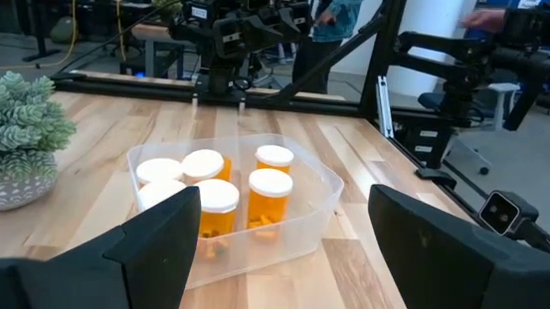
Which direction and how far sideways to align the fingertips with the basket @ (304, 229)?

35 millimetres to the right.

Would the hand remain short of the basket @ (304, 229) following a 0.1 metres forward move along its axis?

yes

